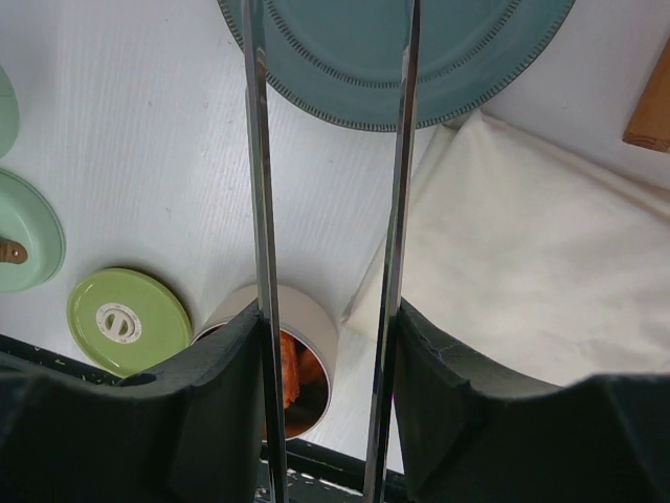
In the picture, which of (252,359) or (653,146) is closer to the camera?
(252,359)

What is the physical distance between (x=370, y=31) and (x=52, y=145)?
259mm

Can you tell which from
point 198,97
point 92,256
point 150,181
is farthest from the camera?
point 92,256

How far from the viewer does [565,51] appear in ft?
0.847

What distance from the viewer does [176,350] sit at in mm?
371

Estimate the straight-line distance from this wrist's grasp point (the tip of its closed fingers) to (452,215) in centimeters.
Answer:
17.0

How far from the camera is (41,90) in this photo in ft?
0.998

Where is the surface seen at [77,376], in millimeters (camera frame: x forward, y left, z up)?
(438, 278, -134)

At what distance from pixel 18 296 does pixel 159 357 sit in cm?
14.7

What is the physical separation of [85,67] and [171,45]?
0.228ft

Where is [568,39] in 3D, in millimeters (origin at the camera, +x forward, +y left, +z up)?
(256, -148, 135)

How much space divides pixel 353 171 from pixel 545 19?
15.0 cm

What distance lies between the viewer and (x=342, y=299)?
343 millimetres

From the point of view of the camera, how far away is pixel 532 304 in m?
0.309

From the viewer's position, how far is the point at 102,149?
0.317m

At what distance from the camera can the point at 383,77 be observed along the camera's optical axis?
0.267 m

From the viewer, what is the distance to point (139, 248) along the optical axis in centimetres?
34.7

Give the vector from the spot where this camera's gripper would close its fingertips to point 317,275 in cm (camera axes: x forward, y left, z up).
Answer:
(18.8, 1.2, -0.1)

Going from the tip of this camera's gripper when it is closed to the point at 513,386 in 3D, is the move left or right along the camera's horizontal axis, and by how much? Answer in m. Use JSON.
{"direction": "right", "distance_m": 0.031}

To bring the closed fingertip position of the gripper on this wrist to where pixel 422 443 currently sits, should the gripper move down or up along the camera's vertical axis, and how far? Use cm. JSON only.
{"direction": "down", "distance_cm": 2.2}

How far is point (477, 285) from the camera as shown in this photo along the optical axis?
0.311 meters

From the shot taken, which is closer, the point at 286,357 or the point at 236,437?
the point at 236,437

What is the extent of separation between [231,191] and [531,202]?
0.218 metres

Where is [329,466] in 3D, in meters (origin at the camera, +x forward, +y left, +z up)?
(0.425, 0.006, -0.224)

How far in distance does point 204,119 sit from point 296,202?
9.0 cm

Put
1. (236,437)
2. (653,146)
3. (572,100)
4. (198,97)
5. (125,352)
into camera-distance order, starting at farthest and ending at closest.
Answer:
(125,352), (198,97), (572,100), (653,146), (236,437)
